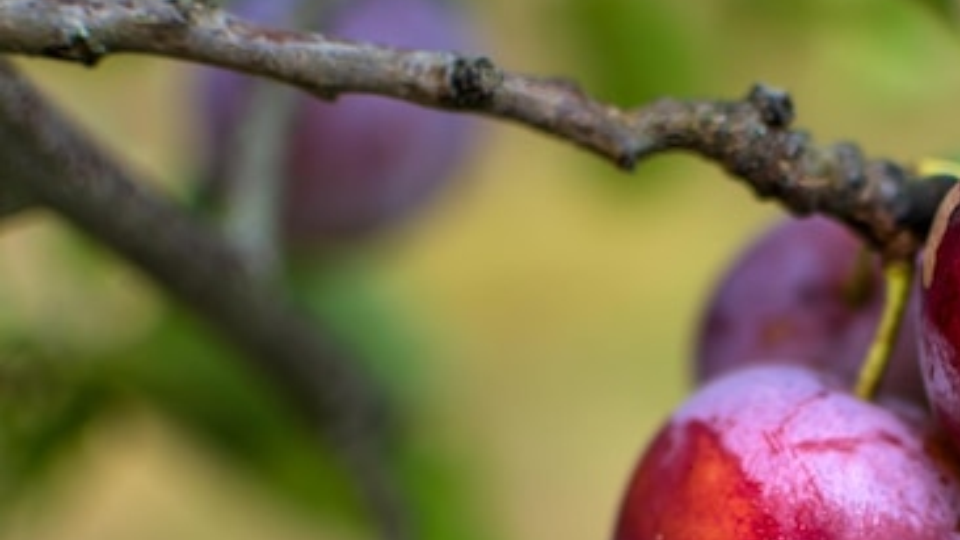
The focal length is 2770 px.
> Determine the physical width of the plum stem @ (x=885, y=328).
The plum stem @ (x=885, y=328) is roughly 0.2 centimetres across.
